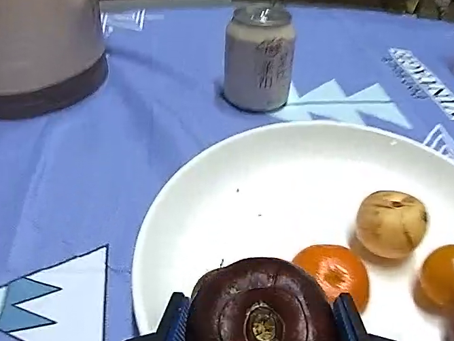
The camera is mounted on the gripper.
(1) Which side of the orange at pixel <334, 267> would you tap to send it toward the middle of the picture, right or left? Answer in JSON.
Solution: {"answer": "right"}
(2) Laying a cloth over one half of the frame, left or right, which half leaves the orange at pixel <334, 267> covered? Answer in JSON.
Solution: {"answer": "right"}
